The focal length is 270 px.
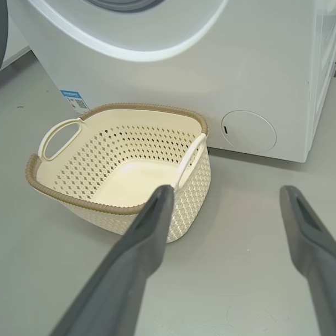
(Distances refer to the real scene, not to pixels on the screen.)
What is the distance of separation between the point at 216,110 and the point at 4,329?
538 millimetres

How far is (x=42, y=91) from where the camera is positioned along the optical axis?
115.1 centimetres

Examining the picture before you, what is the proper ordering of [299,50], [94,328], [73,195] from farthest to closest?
[73,195]
[299,50]
[94,328]

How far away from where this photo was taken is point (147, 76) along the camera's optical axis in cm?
54.4

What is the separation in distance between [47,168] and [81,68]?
0.750ft

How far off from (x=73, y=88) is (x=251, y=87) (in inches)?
16.89

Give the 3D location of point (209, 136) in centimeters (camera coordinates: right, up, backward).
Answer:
(8.7, 6.8, -58.5)

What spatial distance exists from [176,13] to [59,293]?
51.1 cm

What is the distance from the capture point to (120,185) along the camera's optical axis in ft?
2.12

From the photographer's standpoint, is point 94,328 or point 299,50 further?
point 299,50

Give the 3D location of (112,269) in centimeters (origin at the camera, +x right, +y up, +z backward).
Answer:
(-1.5, -2.8, -7.8)

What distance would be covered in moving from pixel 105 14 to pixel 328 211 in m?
0.52

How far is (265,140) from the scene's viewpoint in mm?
515

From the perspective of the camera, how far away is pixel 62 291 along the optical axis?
0.51m

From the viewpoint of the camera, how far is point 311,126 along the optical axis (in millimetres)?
480

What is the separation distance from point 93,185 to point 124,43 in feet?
0.95

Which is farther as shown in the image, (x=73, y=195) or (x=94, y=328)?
(x=73, y=195)

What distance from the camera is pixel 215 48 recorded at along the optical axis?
43.0cm

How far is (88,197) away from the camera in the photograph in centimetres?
61.0

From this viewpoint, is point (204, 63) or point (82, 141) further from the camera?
point (82, 141)

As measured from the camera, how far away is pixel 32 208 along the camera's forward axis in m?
0.69

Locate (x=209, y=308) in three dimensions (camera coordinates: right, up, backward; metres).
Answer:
(0.062, -0.217, -0.407)

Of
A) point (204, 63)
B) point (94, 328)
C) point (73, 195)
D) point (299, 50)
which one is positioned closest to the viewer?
point (94, 328)
